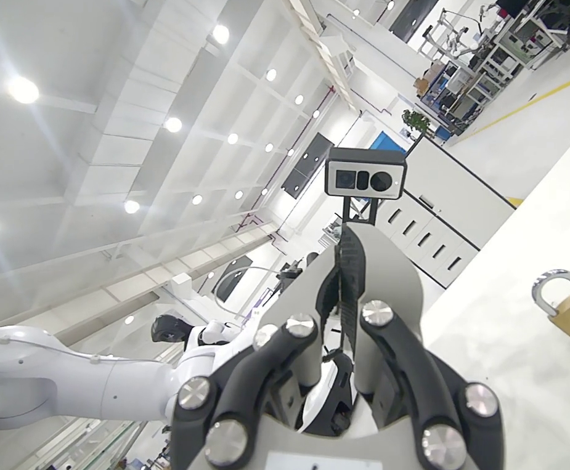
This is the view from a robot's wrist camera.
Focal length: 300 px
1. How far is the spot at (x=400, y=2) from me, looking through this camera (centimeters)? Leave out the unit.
552.5
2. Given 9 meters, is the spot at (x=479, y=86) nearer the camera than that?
yes
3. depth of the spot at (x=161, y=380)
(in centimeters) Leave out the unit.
44.0
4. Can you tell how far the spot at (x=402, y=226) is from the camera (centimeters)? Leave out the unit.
197.2
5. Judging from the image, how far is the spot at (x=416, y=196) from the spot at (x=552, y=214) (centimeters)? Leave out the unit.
171.5
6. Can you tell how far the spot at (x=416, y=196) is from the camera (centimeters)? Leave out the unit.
193.2
